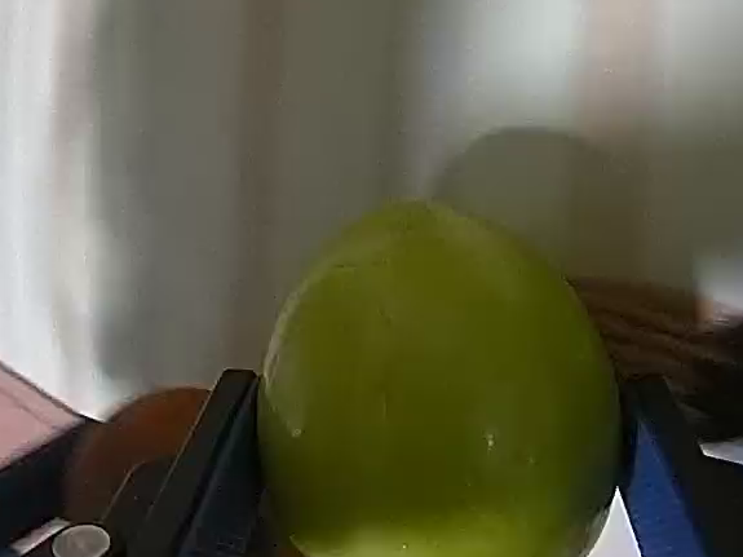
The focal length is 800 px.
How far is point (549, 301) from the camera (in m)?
0.105
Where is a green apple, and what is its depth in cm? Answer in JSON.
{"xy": [441, 389], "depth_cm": 9.5}
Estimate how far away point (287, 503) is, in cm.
10.2
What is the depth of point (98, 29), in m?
0.200
